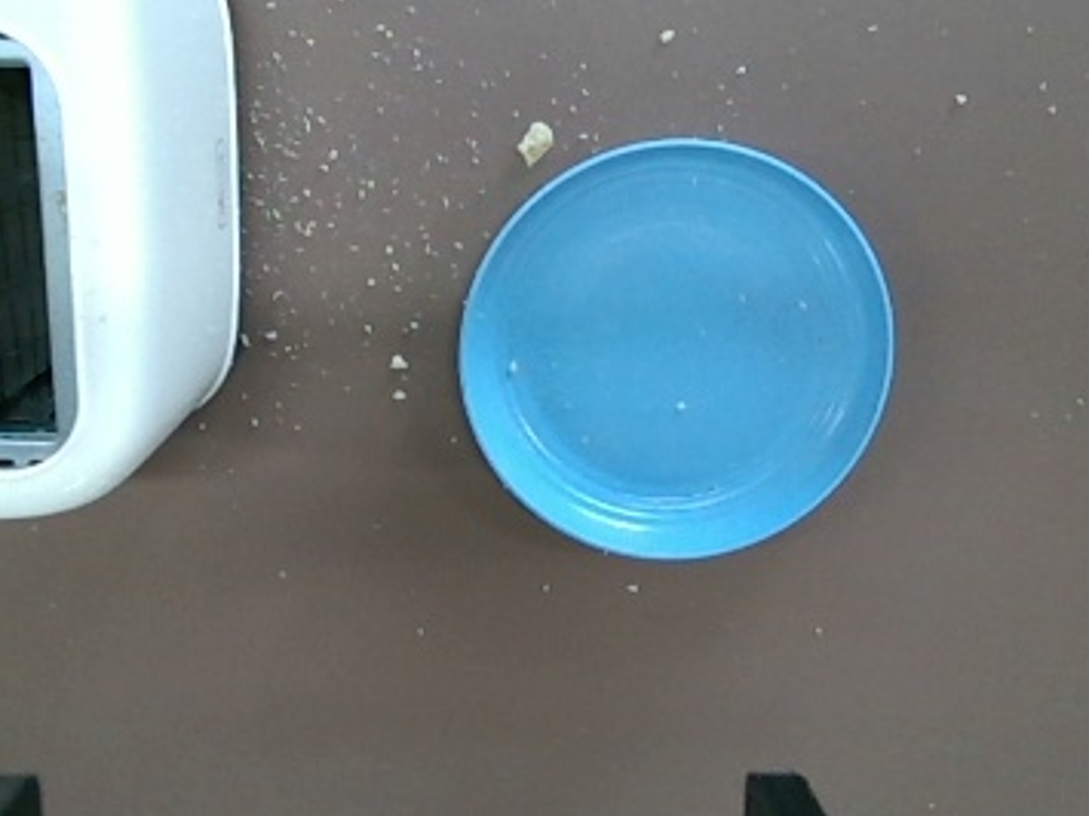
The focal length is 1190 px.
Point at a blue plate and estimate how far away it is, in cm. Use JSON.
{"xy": [679, 314], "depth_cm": 55.3}
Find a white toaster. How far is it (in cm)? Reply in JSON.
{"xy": [50, 23], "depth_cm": 37.8}
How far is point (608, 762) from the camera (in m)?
0.618
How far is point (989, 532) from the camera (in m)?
0.584
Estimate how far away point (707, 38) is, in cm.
53.0
